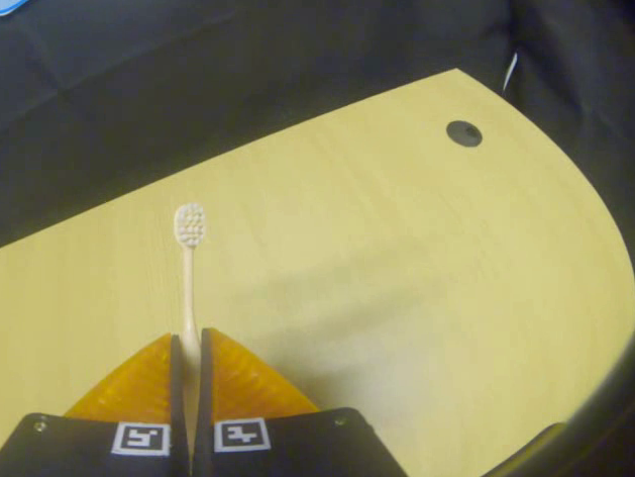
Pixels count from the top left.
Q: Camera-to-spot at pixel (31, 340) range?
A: I'd say 0.276 m.
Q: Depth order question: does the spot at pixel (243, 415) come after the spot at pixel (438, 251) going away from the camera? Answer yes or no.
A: No
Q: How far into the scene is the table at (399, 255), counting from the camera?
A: 0.343 m, roughly.
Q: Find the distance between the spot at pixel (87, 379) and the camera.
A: About 0.259 m from the camera.
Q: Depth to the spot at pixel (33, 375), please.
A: I'd estimate 0.249 m.
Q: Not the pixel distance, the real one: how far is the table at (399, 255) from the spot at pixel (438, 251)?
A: Just about 0.045 m.
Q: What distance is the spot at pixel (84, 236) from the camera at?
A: I'd say 0.374 m.
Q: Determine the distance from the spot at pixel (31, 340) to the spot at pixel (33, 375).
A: Around 0.056 m, point to point.
